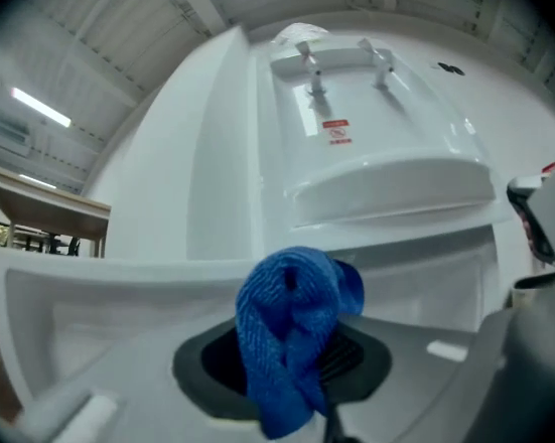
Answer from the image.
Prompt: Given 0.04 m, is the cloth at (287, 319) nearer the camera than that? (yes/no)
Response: No.

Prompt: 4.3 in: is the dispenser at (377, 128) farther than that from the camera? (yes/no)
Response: Yes.

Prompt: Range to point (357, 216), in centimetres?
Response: ~11.6 cm.

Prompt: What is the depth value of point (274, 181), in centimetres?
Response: ~15.1 cm.

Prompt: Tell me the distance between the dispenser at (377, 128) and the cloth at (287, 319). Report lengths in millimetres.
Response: ~240 mm.

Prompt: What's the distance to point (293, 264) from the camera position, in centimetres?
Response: ~6.8 cm.

